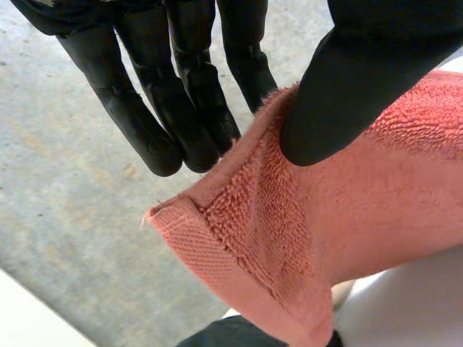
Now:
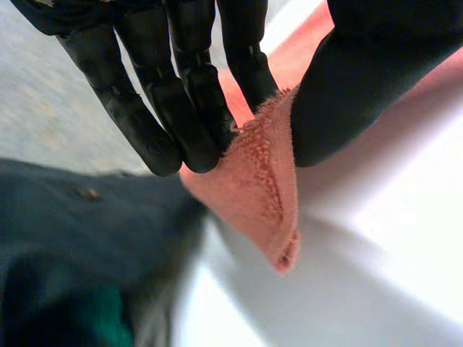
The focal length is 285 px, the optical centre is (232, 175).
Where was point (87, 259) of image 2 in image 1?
out of view
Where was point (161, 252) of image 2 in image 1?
out of view
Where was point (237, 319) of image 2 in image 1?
out of view
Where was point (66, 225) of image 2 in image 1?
out of view
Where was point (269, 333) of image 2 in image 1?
out of view
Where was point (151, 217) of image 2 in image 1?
out of view
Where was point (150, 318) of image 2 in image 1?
out of view
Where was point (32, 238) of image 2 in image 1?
out of view
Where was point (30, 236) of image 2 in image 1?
out of view
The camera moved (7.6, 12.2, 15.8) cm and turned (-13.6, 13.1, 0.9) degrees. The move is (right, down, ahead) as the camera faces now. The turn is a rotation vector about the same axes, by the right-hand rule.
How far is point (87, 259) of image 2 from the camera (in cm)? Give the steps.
Match in image 1: out of view, so can't triangulate
Estimated depth: about 15.7 cm
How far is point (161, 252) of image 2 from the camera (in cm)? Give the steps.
Match in image 1: out of view, so can't triangulate
Estimated depth: about 20.5 cm
